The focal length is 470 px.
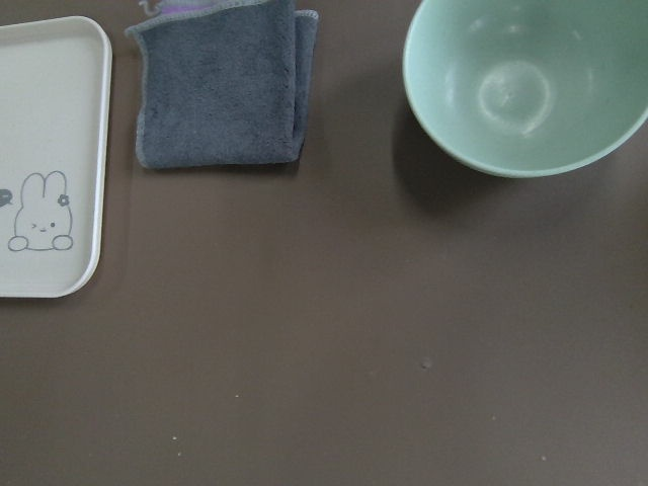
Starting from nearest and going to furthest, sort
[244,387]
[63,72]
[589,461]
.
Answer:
[589,461]
[244,387]
[63,72]

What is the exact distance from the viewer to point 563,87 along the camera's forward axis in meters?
0.290

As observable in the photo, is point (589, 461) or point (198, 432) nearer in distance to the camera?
point (589, 461)

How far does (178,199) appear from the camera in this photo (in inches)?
13.68

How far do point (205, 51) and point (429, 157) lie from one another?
0.184m

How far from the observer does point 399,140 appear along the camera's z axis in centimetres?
31.8

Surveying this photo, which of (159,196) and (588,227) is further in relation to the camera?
(159,196)

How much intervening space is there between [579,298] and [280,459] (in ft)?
0.709

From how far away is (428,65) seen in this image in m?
0.281

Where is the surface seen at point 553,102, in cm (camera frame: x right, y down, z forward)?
(14.2, -8.7, 29.2)

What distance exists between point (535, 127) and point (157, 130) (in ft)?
0.856

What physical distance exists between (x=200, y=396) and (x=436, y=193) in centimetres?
21.3

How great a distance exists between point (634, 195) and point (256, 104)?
0.251 m

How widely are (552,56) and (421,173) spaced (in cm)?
10.7

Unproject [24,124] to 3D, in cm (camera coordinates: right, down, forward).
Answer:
(-24.6, -9.6, 38.2)

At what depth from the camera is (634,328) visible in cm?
27.6

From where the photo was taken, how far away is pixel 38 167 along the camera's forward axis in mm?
375

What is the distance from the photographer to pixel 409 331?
0.303 m

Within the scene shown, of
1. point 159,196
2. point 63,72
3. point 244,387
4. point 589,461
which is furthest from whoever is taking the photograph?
point 63,72

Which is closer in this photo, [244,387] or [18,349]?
[244,387]

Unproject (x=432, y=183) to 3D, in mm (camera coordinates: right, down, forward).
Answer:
(71, -38, 310)

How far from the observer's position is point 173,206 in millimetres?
348

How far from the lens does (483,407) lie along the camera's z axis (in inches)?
11.37
